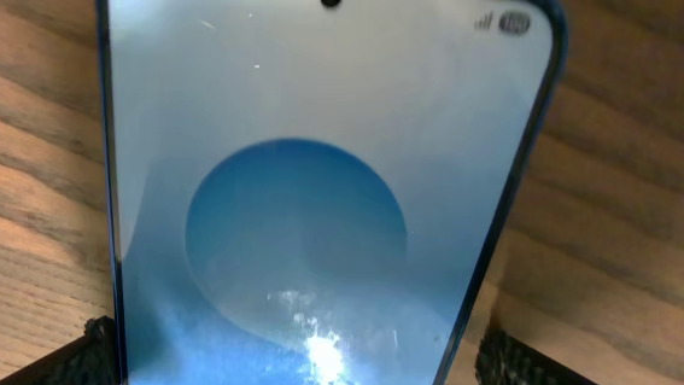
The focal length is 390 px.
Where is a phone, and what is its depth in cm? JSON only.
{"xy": [323, 121], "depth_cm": 7.4}
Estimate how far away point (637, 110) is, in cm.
7.2
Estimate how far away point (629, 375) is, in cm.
9.6
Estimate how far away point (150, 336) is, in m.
0.09
